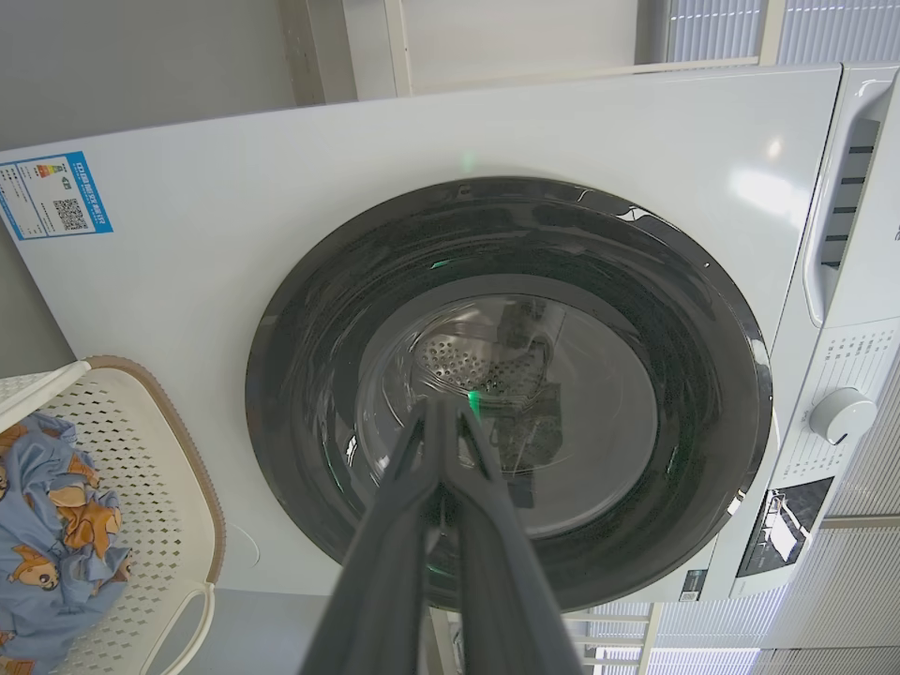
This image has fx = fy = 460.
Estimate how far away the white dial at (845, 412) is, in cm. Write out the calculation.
Physical span: about 5.0 cm
Opposite edges: (821, 437), (864, 394)
Apparent span = sqrt((864 - 821)^2 + (437 - 394)^2) = 61 px
Distance from the camera = focal length * physical span / apparent span = 460 * 5.0 / 61 = 37.7 cm
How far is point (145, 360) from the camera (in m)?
0.43
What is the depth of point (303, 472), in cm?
43.9
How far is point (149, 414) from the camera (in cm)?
43.0
